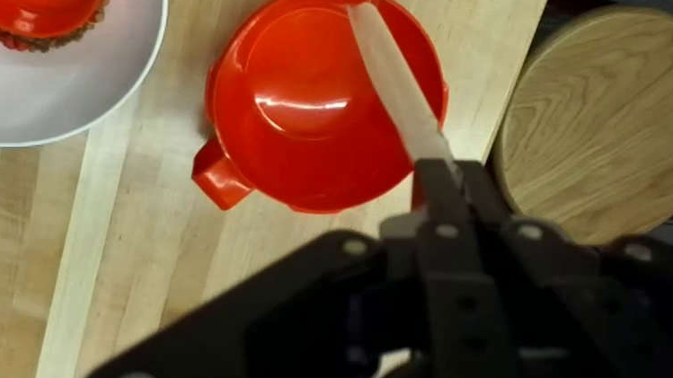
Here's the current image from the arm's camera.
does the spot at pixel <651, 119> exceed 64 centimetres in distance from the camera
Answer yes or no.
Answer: yes
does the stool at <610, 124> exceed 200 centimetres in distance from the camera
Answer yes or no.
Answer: no
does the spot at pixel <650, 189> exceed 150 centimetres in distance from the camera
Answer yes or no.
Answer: no
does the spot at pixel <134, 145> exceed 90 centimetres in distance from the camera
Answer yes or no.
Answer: no
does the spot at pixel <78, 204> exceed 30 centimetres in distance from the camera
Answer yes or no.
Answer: yes
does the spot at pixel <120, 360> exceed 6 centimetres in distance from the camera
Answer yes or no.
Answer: yes
